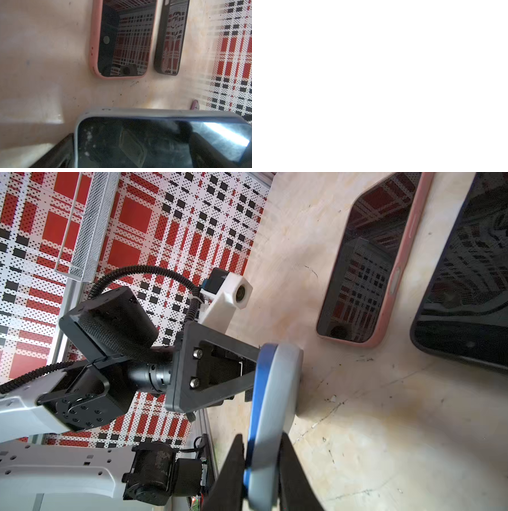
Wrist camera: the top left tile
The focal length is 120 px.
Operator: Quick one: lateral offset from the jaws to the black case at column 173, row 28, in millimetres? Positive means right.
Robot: 63
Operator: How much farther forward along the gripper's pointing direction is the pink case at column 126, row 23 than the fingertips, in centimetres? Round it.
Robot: 5
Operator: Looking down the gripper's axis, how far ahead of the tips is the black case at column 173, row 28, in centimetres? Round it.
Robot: 12
